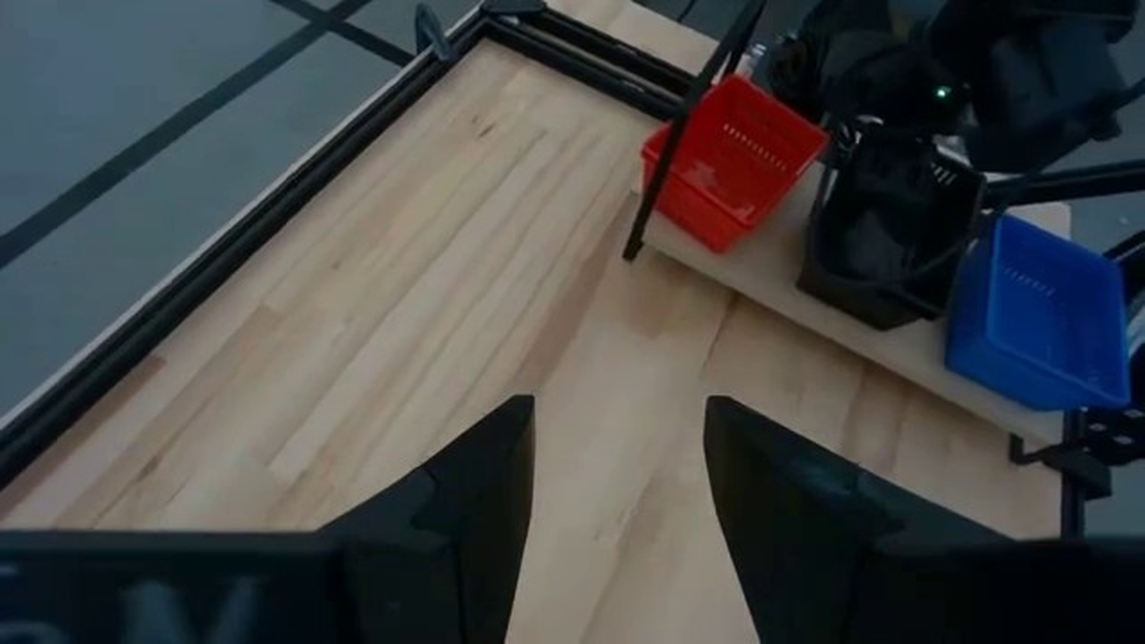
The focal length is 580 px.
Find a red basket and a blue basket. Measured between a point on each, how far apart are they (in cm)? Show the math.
Red basket: at (748, 149), depth ≈ 57.5 cm
Blue basket: at (1063, 303), depth ≈ 52.9 cm
Offset in the image plane ≈ 31.9 cm
Depth offset = 57.5 − 52.9 = 4.6 cm
Total distance = √(offset in the image plane² + depth offset²) = √(31.9² + 4.6²) = 32.2 cm
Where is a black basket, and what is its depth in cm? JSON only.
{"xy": [888, 303], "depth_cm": 47.2}
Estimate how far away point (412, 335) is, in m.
0.484
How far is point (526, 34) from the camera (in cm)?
67.9
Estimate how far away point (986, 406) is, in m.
0.492
